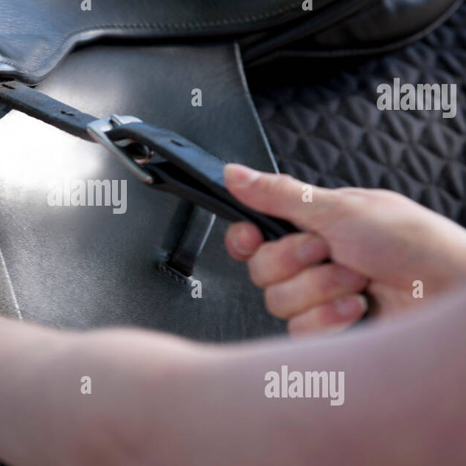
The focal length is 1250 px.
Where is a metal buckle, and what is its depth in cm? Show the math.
Position in the image: (116, 150)
Opposite edges: (99, 119), (150, 184)
Size in the image = √((150 - 99)² + (184 - 119)²) = 83 px
True size ≈ 4.3 cm
Depth = focal length · true size / size in the image = 1250 · 4.3 / 83 = 64.8 cm
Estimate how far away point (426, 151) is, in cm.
78.9
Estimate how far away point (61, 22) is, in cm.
73.9
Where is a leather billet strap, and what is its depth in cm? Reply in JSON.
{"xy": [144, 153], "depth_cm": 64.9}
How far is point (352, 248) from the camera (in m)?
0.58
